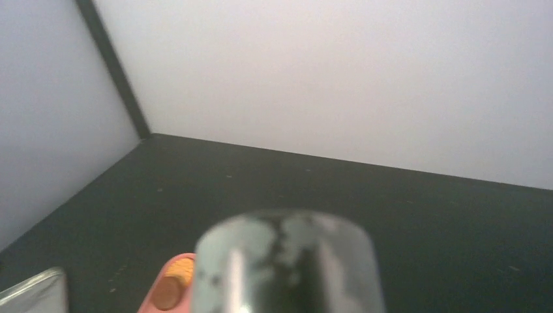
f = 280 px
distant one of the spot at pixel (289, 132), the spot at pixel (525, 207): the spot at pixel (289, 132)
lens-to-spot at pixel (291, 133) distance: 67.0 cm
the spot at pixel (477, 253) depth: 41.0 cm
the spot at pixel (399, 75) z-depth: 49.9 cm
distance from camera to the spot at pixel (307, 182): 58.0 cm
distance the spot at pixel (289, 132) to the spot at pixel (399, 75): 26.6 cm
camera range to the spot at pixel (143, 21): 63.4 cm
